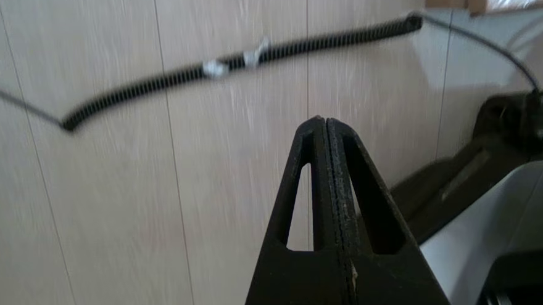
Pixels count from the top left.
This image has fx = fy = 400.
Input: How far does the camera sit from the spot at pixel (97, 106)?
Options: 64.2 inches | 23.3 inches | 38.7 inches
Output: 23.3 inches
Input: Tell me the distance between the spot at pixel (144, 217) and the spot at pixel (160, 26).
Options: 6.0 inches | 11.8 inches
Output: 11.8 inches
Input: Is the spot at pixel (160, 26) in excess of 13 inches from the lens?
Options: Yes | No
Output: Yes
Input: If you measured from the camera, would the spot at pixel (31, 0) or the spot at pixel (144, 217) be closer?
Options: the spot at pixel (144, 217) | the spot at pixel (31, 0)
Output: the spot at pixel (31, 0)
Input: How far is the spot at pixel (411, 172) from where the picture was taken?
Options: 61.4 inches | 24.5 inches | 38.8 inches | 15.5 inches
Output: 24.5 inches
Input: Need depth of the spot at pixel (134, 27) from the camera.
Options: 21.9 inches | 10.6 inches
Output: 21.9 inches
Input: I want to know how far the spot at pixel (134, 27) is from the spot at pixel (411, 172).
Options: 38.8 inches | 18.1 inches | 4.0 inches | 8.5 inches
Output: 18.1 inches
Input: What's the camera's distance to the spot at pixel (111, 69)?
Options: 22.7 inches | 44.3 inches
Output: 22.7 inches
